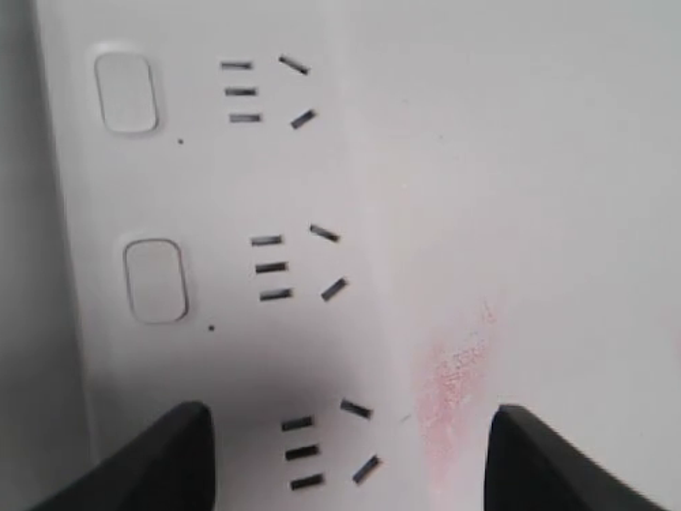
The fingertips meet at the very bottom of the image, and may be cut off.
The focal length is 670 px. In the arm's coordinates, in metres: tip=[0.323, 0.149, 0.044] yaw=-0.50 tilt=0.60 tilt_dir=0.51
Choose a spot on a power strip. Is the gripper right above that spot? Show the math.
Power strip: at (248, 342)
Going straight down, the gripper lands at: (300, 466)
Offset right in the image ≈ -0.012 m
Offset up in the image ≈ 0.026 m
Image right, in the arm's axes = (cos(yaw), sin(yaw)) = (cos(-0.50), sin(-0.50)) = (0.878, -0.479)
Image up, in the arm's axes = (-sin(yaw), cos(yaw)) = (0.479, 0.878)
Move = offset right × image right + offset up × image up = -0.012 × (0.878, -0.479) + 0.026 × (0.479, 0.878) = (0.002, 0.029) m
New position = tip + move = (0.323, 0.149) + (0.002, 0.029) = (0.325, 0.178) m
Distance to move = √(0.002² + 0.029²) = 0.029 m
Lined up (within 0.02 m)? 0.029 ≥ 0.02, so no
